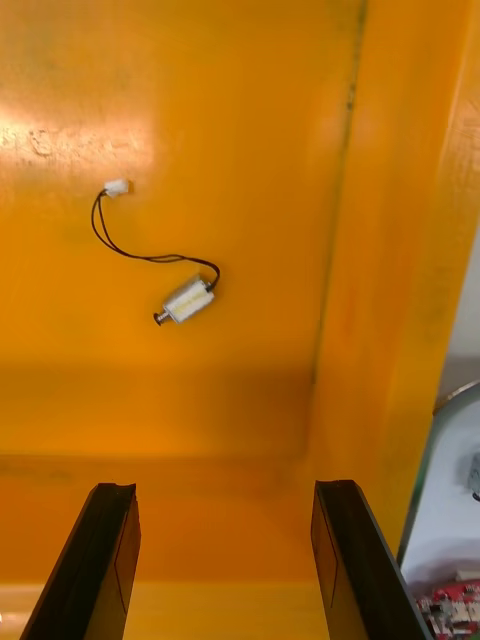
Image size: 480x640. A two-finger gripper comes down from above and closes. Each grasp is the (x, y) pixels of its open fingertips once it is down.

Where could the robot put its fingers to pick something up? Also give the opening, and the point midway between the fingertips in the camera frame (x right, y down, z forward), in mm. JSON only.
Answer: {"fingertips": [[68, 138], [148, 245]], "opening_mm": 52, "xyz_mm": [-49, -48, 161]}

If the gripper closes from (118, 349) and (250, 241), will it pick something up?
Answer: Yes

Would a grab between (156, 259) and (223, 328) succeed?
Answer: Yes

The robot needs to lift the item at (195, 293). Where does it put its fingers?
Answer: [[160, 270], [207, 328]]

